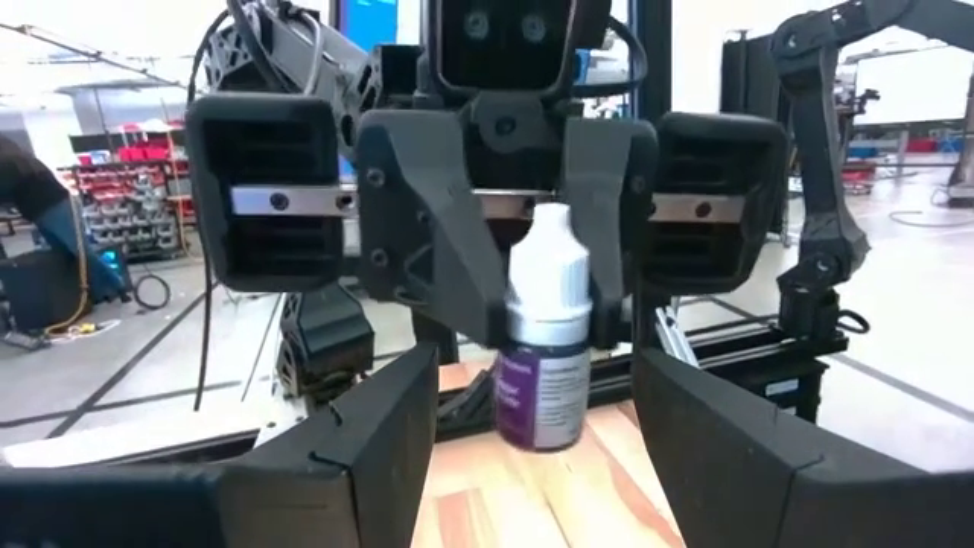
Operator: Across, is the small bottle at pixel <542, 367> bigger than 34mm? Return a boolean.
Robot: False
Operator: Give your best guess for how wide the white cap at pixel <550, 299> is. Roughly is fine. Use a full sentence.
Robot: The real width of the white cap at pixel <550, 299> is roughly 15mm.
Operator: Tell which of the small bottle at pixel <542, 367> and the white cap at pixel <550, 299> is physically bigger. Use a full sentence.
Robot: Of the white cap at pixel <550, 299> and the small bottle at pixel <542, 367>, the bigger one in real life is the small bottle.
